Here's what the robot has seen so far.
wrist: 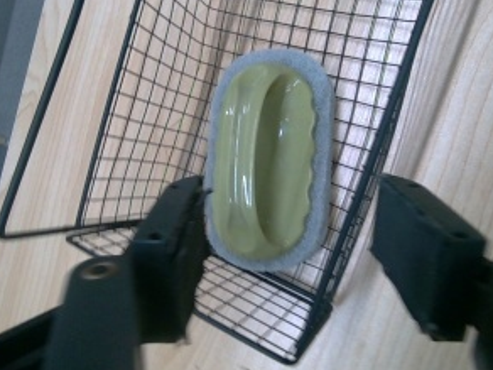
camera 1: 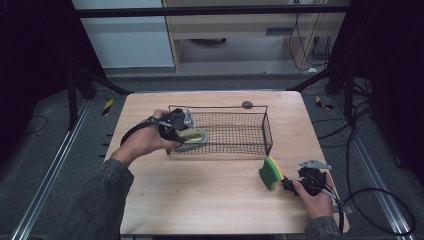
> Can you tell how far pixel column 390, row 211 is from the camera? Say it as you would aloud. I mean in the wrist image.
Ninety-one millimetres.
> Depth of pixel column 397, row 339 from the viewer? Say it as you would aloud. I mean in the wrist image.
Two hundred fifteen millimetres.
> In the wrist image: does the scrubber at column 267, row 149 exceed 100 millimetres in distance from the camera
Yes.
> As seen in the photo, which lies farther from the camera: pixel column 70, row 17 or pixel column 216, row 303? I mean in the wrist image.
Pixel column 216, row 303.
